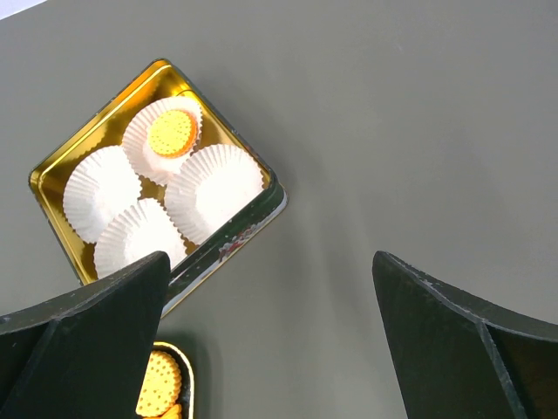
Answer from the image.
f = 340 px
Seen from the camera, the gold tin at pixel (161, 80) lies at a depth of 13 inches.
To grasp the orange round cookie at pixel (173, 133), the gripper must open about 2 inches.
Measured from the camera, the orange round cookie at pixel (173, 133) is 13 inches away.
